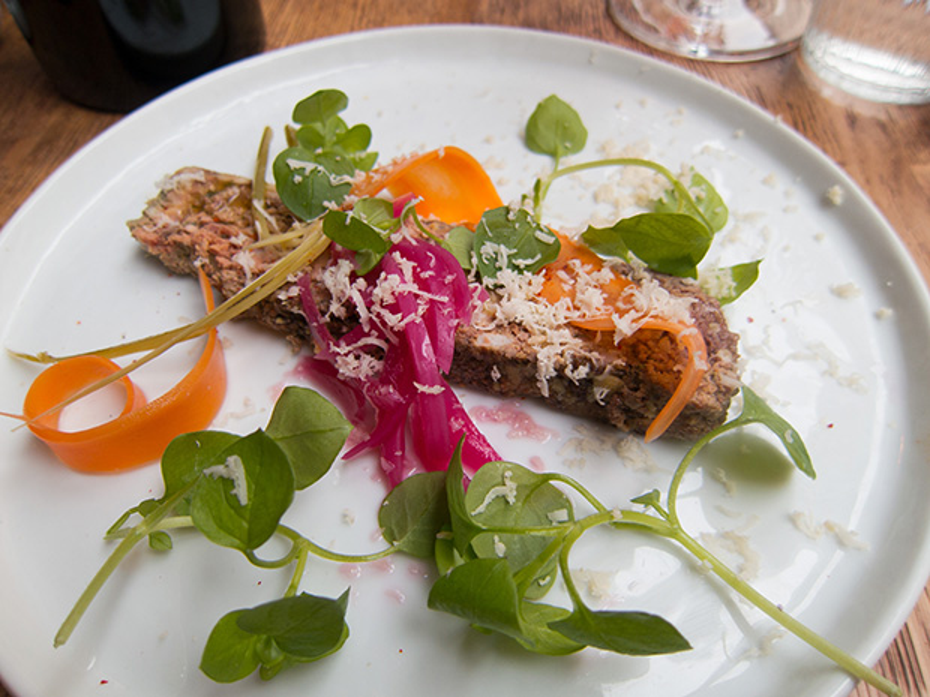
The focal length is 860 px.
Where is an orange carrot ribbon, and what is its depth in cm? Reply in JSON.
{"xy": [608, 324], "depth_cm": 21.6}
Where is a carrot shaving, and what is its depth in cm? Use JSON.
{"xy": [135, 414], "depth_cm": 20.8}
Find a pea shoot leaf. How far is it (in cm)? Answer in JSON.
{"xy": [275, 637], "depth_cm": 17.3}
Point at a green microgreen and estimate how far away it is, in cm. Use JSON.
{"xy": [653, 227], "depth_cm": 22.5}
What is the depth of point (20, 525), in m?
0.20
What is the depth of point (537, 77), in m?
0.31
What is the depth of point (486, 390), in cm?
23.4
